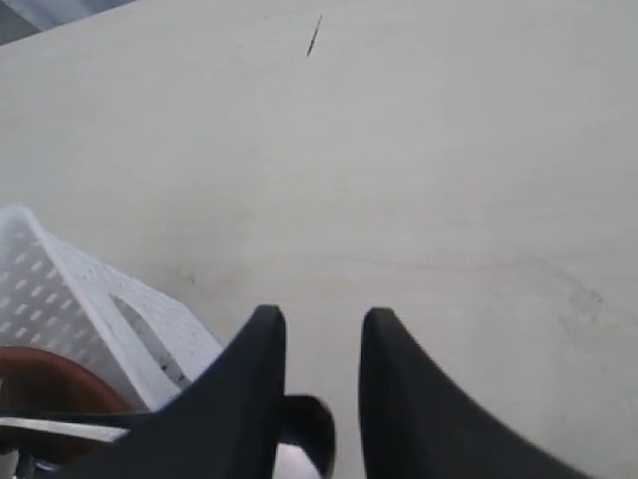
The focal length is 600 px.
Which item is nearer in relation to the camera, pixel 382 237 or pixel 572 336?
pixel 572 336

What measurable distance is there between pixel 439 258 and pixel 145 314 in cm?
11.2

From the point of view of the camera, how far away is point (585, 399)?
19.3cm

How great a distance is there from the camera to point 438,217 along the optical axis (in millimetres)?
236

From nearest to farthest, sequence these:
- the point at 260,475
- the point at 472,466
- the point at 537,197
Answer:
1. the point at 472,466
2. the point at 260,475
3. the point at 537,197

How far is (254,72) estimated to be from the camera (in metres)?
0.314

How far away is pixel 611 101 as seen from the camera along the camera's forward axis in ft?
0.721

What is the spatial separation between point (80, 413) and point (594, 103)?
215 millimetres

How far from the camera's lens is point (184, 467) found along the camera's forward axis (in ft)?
0.207

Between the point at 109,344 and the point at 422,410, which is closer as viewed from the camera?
the point at 422,410

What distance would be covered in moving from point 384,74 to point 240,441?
0.748 ft

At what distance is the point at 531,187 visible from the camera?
0.223 metres

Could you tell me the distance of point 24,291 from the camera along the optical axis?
0.790 feet

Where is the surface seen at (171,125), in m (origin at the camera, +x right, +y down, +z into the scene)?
(-0.082, -0.064, 0.331)

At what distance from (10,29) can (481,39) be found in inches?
88.21

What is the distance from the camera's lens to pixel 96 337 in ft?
0.893

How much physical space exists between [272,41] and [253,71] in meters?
0.019

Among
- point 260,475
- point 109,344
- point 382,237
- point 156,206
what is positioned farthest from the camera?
point 156,206

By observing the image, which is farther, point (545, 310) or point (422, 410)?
point (545, 310)

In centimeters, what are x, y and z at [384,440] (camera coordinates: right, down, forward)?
(1.0, 3.0, 9.3)

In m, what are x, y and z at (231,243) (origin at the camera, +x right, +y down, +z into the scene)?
(-0.041, 0.002, 0.281)

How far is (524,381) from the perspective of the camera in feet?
0.663

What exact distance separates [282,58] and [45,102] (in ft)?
0.627
